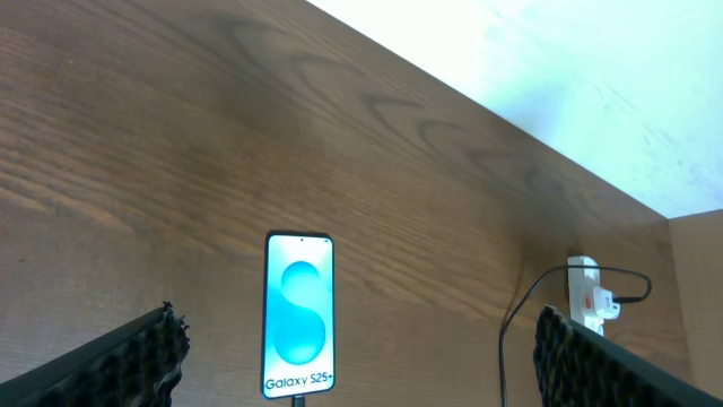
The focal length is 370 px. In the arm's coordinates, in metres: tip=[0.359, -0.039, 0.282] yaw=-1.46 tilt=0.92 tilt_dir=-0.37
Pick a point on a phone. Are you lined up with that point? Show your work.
Phone: pixel (297, 339)
Spot straight below the gripper: (194, 327)
Error right in the picture ≈ 0.097 m
Error up in the picture ≈ -0.010 m
Picture right, in the arm's axes = (cos(yaw), sin(yaw)) = (cos(-1.46), sin(-1.46)) = (0.111, -0.994)
Picture up, in the arm's axes = (-sin(yaw), cos(yaw)) = (0.994, 0.111)
Move = error right × picture right + error up × picture up = 0.097 × (0.111, -0.994) + (-0.010) × (0.994, 0.111) = (0.001, -0.098) m
Goal = tip + move = (0.359, -0.039) + (0.001, -0.098) = (0.360, -0.137) m
Distance to move = √(0.001² + (-0.098)²) = 0.098 m
Lined up (within 0.02 m)? 0.098 ≥ 0.02, so no
